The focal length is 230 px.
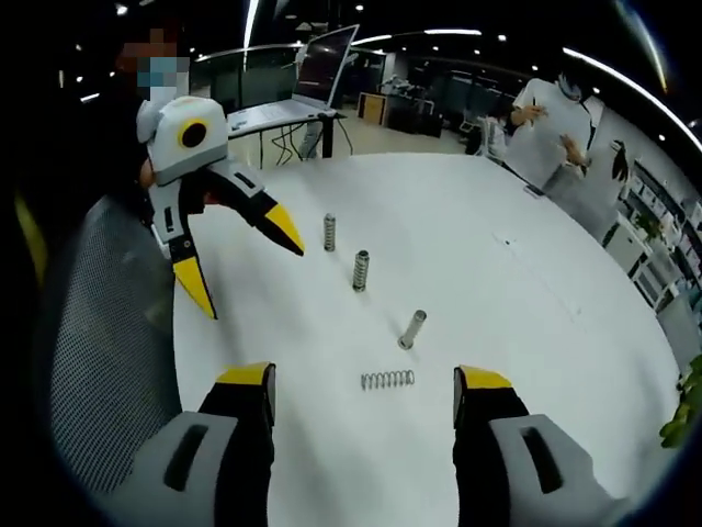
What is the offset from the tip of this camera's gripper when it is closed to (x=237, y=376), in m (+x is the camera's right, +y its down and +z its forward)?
(-0.058, -0.014, -0.042)

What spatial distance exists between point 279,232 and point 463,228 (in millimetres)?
363

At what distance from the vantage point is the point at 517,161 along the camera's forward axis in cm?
89.9

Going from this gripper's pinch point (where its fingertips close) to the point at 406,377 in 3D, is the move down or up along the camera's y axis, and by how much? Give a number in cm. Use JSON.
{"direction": "down", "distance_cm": 5.1}

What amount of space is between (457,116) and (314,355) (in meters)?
5.595

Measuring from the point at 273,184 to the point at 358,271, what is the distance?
1.131 feet

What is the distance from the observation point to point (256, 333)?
0.773ft

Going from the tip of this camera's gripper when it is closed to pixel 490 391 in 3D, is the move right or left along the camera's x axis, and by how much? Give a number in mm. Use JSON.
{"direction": "right", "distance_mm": 51}

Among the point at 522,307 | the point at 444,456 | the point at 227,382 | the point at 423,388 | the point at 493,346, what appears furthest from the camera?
the point at 522,307

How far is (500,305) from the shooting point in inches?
11.57

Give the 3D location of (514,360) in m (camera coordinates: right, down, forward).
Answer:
(0.199, 0.119, 0.231)

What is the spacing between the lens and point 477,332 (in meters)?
0.261

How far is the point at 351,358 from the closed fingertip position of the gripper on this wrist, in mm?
109

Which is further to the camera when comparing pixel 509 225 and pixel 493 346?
pixel 509 225

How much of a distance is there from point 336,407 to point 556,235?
696 mm

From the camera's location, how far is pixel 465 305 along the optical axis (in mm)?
290

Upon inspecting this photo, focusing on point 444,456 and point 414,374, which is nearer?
point 444,456

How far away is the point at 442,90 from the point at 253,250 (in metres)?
5.629

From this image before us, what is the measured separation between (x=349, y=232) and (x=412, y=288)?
0.143m

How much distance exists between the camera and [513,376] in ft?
0.707

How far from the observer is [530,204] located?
0.599 m

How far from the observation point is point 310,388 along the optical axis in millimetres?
201

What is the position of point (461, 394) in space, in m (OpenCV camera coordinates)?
(0.043, 0.054, 0.082)

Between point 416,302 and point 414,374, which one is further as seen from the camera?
point 416,302

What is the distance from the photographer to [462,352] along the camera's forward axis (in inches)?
9.43

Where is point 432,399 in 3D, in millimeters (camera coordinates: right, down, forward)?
(74, 133, 200)

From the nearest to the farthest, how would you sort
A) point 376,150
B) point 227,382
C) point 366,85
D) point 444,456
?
point 227,382, point 444,456, point 376,150, point 366,85
